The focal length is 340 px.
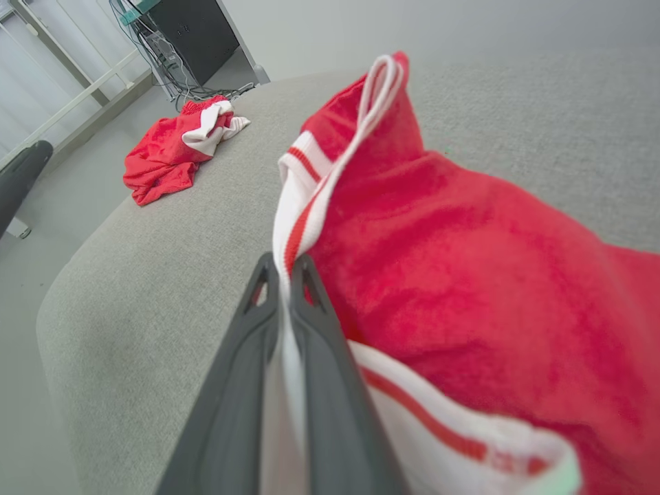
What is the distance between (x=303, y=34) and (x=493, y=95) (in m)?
0.67

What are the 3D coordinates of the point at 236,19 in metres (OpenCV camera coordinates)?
(-0.253, -0.619, 0.870)

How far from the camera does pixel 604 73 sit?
0.801ft

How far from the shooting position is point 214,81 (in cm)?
188.9

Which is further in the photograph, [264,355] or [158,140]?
[158,140]

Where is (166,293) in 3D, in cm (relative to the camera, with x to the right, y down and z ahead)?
(-13.6, 3.8, 26.5)

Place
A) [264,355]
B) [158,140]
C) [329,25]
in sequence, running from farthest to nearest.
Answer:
[329,25], [158,140], [264,355]

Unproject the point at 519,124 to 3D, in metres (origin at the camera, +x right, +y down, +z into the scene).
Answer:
(0.123, -0.081, 0.233)

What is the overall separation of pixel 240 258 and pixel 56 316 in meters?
0.26

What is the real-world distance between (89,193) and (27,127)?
1.21 metres

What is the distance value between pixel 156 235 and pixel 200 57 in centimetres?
200.7

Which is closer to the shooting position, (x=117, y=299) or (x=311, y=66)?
(x=117, y=299)

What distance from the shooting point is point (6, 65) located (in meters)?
2.11

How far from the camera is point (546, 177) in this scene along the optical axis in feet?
0.64

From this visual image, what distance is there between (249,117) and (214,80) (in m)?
1.76

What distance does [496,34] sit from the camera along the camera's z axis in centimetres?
55.4

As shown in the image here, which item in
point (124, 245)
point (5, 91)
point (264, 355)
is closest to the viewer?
point (264, 355)

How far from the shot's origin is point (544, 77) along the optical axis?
0.869 ft

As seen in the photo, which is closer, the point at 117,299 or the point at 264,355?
the point at 264,355

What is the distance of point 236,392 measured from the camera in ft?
0.21

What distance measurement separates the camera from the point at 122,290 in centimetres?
30.1

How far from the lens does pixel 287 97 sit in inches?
17.07

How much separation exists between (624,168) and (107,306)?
1.283 ft
